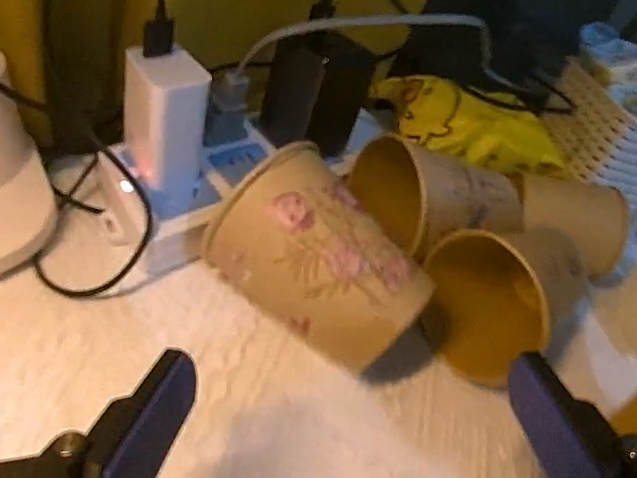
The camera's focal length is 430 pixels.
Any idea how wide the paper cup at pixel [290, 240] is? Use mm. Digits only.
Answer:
56
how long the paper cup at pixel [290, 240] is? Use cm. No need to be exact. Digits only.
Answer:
8
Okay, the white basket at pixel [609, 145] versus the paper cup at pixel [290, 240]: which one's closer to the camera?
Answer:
paper cup
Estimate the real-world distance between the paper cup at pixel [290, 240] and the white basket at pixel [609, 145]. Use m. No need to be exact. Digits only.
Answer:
0.25
